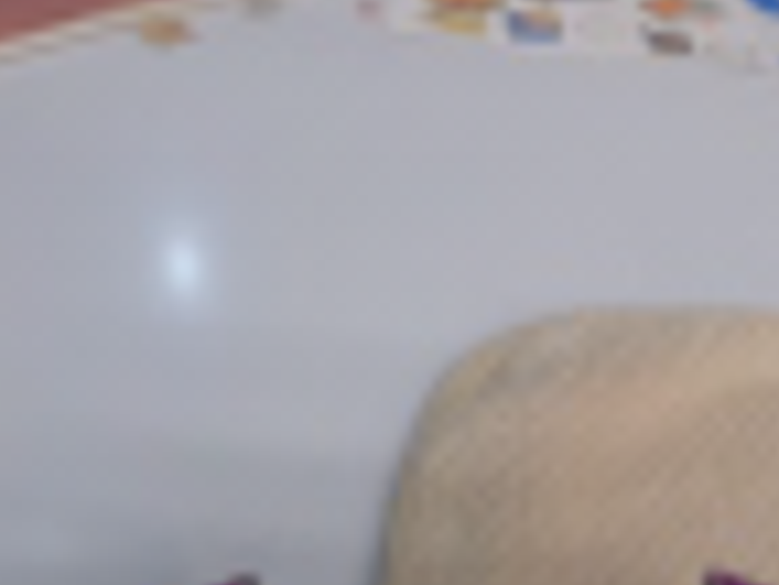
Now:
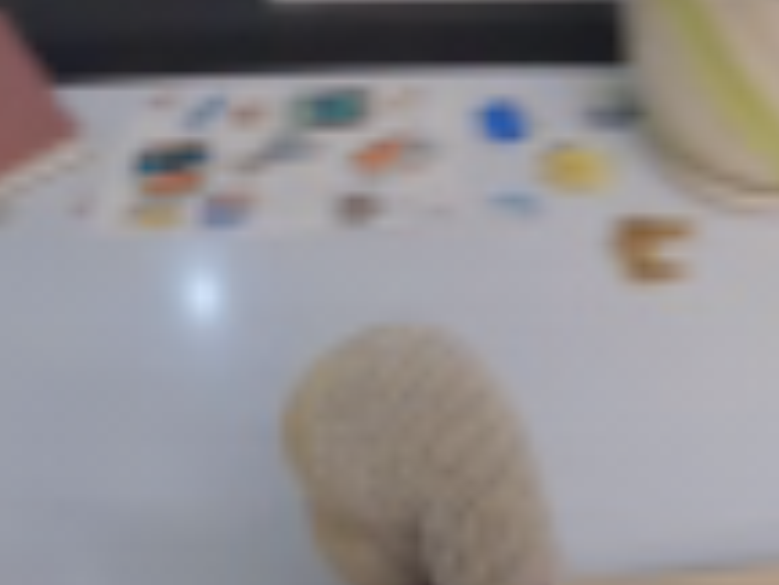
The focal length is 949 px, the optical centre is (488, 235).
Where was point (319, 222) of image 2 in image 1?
[632, 49]
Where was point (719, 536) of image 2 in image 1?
out of view
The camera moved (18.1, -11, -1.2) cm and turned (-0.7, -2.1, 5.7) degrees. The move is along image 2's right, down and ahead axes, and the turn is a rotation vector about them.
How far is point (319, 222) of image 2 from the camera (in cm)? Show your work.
Match in image 1: (632, 49)
Lens distortion: small
Without the rotation = (632, 49) rotated by (0.7, 2.1, -5.7) degrees = (648, 21)
Disparity in x = 648 - 319 = 329 px
Pixels from centre = 648 - 488 = 160 px
Depth = (focal length × move right - pixels from centre × move ahead) / disparity = (949 × 18.1 - 160 × (-1.2)) / 329 = (17176.9 - (-192)) / 329 = 17368.9 / 329 = 52.8 cm
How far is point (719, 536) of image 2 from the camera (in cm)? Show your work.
Match in image 1: out of view, so can't triangulate
Depth ≈ 37.0 cm
